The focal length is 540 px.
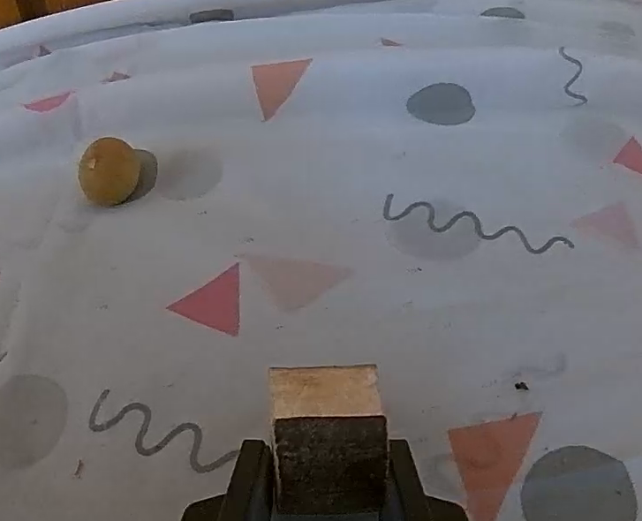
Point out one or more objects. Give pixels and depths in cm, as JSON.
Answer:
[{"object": "tan fruit", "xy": [110, 172], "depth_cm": 19.7}, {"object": "patterned tablecloth", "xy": [512, 313], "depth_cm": 15.4}]

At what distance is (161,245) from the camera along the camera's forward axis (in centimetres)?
18.6

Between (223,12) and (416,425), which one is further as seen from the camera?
(223,12)

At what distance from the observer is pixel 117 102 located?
0.733 ft

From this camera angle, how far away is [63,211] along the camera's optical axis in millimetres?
205

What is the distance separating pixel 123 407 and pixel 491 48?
0.206 meters

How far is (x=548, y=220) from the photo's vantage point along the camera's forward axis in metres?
0.181

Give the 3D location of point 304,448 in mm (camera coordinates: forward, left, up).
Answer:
(102, 3, -37)

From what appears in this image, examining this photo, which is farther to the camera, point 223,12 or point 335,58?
point 223,12

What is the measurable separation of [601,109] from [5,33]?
37.7 cm

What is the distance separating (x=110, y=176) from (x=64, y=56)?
6.63 inches

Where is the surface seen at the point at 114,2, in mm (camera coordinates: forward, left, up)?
(321, 139, 178)

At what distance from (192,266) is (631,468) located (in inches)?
5.75

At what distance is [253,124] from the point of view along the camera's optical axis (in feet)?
0.750

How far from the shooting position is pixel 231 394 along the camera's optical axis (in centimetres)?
14.1

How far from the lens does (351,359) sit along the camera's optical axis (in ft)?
0.481

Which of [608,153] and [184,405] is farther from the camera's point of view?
[608,153]

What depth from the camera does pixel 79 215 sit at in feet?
0.662
